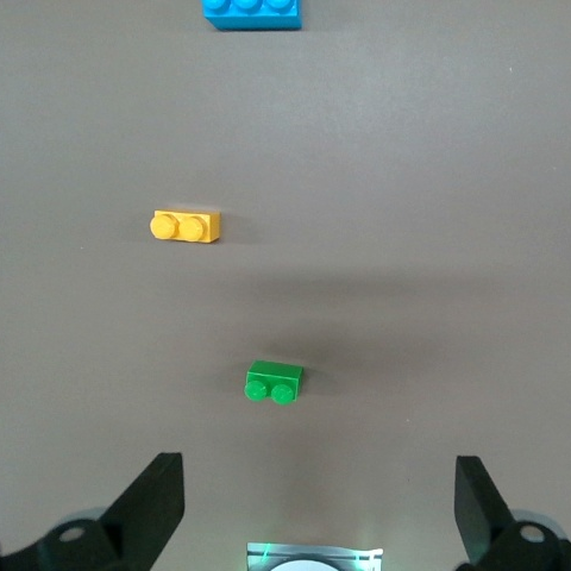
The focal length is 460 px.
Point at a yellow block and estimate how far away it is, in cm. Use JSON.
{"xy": [171, 225], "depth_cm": 49.9}
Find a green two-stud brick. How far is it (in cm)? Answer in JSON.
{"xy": [269, 380], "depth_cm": 54.4}
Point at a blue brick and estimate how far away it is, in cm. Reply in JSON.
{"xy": [264, 20], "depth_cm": 46.5}
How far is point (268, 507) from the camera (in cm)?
63.8
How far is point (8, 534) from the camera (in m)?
0.656
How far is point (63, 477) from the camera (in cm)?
63.0
